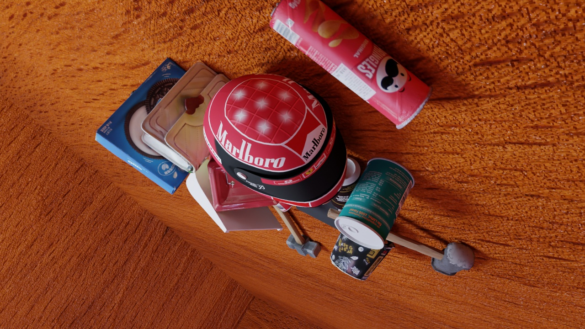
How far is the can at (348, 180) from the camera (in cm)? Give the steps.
Endpoints: (356, 160), (337, 208)
Actual span ≈ 10.9 cm
Apparent span = √((356 - 337)² + (208 - 160)²) = 52 px
Focal length ≈ 420 px
Distance from the camera = focal length · actual span / apparent span = 420 · 10.9 / 52 = 88.0 cm
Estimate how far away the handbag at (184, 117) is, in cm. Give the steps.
Endpoints: (222, 74), (163, 156)
Actual span ≈ 20.9 cm
Apparent span = √((222 - 163)² + (156 - 74)²) = 101 px
Distance from the camera = focal length · actual span / apparent span = 420 · 20.9 / 101 = 86.9 cm
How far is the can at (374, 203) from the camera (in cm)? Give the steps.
Endpoints: (395, 162), (355, 243)
Actual span ≈ 17.2 cm
Apparent span = √((395 - 355)² + (243 - 162)²) = 90 px
Distance from the camera = focal length · actual span / apparent span = 420 · 17.2 / 90 = 80.3 cm
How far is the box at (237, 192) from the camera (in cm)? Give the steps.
Endpoints: (209, 159), (275, 204)
Actual span ≈ 19.1 cm
Apparent span = √((275 - 209)² + (204 - 159)²) = 80 px
Distance from the camera = focal length · actual span / apparent span = 420 · 19.1 / 80 = 100.3 cm
